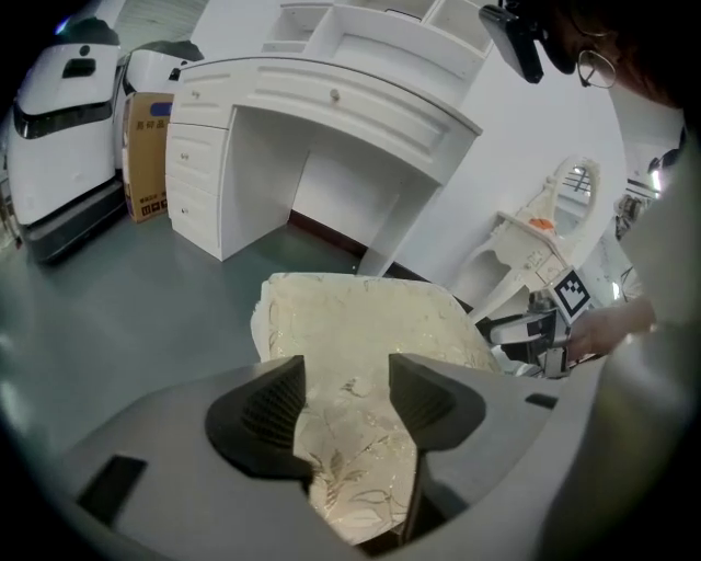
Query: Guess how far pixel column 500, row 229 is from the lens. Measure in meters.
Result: 0.732 meters
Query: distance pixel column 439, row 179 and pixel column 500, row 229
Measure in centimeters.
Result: 78.5 centimeters
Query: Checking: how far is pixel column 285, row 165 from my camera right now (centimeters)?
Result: 69.6 centimeters
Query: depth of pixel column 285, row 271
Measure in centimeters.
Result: 76.4 centimeters
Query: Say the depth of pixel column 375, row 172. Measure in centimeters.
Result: 83.0 centimeters
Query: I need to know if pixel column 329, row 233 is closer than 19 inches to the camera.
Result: no
